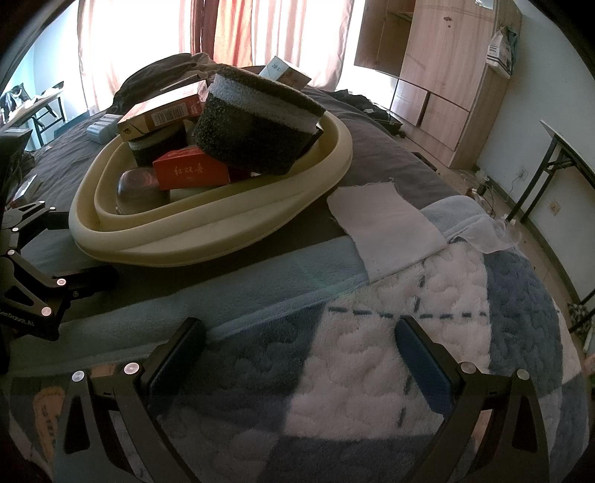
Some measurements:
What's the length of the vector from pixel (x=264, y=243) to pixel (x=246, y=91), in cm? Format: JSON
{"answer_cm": 9.1}

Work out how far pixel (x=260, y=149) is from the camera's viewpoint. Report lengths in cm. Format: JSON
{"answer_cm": 11.3}

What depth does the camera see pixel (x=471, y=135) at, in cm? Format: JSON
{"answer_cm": 112.5}

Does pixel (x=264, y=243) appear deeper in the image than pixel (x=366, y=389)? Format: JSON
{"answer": true}

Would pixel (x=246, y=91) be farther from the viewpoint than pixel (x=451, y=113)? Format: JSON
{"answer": false}

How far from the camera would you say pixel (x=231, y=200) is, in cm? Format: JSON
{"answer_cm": 12.3}

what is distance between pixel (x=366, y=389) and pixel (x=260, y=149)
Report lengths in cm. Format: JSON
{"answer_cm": 13.1}

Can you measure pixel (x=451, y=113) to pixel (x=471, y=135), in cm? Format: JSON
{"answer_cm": 21.3}

